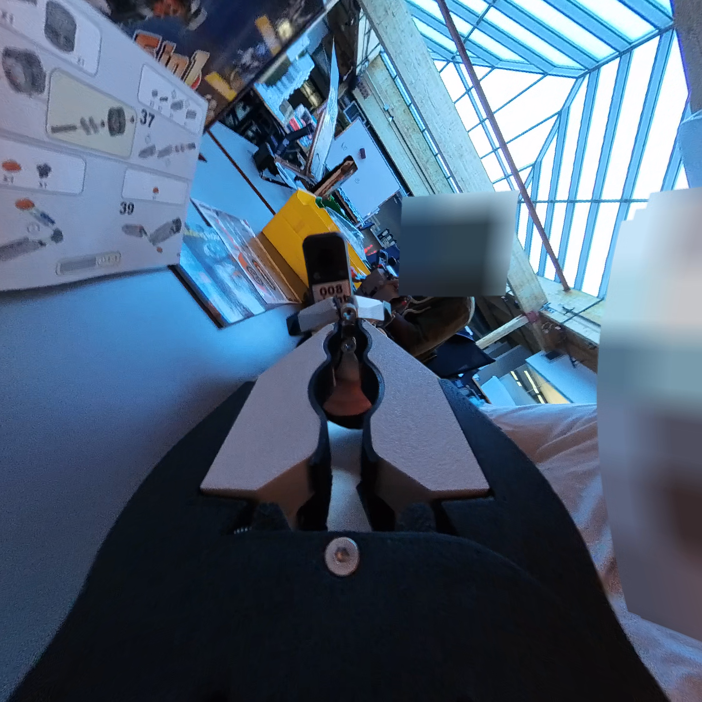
camera to point x=45, y=535 distance pls
Measure in cm.
10.9

depth from camera for point x=289, y=26
Measure in cm.
21.1

How far is point x=599, y=52 from where the picture was taken? Measure in cm.
433.1

